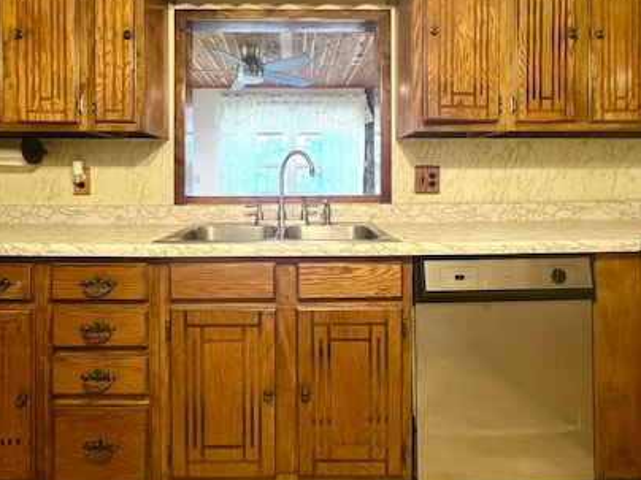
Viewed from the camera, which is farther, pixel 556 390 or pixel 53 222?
pixel 53 222

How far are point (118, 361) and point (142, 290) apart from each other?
254 millimetres

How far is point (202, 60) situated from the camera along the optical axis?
2328 mm

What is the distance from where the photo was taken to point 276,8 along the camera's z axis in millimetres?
2154

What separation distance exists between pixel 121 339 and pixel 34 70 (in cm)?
111

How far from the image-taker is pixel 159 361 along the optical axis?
169 cm

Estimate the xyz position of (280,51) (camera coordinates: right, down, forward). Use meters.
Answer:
(-0.22, -1.00, 2.52)

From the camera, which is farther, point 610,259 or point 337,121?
point 337,121

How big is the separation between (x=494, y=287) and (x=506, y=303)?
73 millimetres

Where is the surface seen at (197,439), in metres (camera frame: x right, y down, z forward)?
(-0.42, 0.67, 1.73)

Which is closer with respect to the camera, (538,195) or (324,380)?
(324,380)

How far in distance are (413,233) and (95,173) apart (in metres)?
1.43

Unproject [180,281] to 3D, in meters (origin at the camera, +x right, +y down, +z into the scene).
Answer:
(-0.47, 0.13, 1.66)

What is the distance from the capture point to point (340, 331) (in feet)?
5.62

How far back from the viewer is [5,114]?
1.86 meters

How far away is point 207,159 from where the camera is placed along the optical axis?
2375mm

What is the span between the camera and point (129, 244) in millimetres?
1621

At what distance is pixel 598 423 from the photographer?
70.5 inches

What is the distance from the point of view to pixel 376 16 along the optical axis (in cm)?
219

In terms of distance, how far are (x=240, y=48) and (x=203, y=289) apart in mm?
1339

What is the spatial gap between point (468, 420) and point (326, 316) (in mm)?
599
